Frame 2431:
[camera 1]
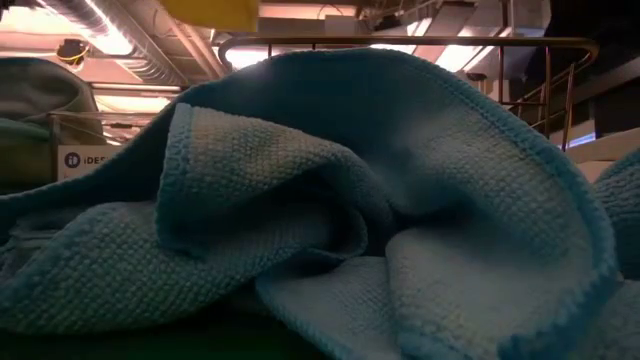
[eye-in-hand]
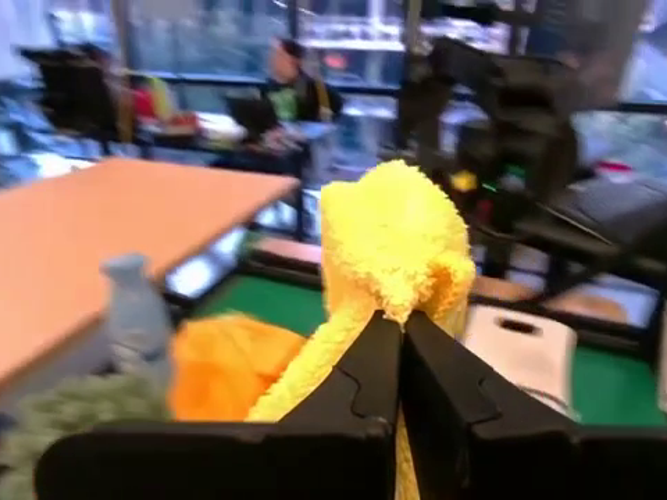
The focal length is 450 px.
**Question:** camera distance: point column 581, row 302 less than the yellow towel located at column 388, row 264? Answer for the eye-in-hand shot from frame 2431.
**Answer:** no

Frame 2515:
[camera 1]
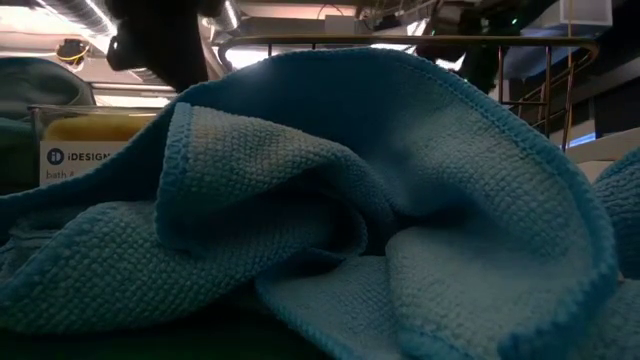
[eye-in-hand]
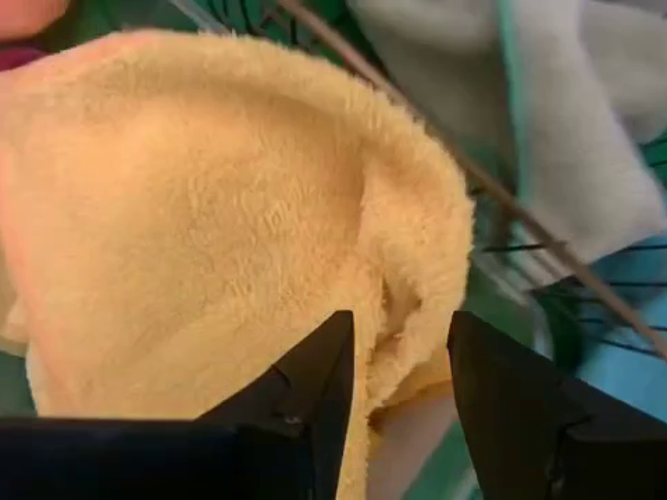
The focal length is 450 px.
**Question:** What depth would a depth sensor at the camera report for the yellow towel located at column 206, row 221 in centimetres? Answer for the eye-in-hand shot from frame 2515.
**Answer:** 12.4 cm

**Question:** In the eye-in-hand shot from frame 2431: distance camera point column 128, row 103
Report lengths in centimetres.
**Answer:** 238.1 cm

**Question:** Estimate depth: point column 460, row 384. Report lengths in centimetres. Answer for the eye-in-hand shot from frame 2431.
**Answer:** 6.8 cm

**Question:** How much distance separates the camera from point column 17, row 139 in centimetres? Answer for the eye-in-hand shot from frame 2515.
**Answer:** 12.4 cm

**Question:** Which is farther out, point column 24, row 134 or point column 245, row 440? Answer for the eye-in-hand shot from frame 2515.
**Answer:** point column 24, row 134

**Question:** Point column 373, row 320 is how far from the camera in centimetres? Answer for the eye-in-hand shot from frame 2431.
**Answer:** 9.9 cm

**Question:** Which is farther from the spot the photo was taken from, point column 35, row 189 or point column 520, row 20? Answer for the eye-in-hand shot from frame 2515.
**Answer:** point column 520, row 20

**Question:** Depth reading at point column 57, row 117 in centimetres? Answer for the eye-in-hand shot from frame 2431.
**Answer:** 247.3 cm

